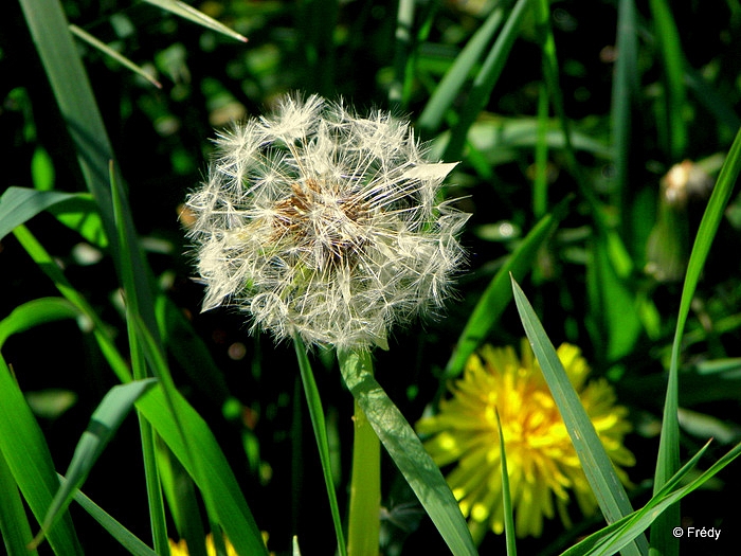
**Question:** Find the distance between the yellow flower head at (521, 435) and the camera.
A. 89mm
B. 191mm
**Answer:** B

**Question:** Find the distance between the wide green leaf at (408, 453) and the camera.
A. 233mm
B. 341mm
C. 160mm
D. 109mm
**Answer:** C

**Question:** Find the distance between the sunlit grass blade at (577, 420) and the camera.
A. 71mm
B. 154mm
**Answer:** B

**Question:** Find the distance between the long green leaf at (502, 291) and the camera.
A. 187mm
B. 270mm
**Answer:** A

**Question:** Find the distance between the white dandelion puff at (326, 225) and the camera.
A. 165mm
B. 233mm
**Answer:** A

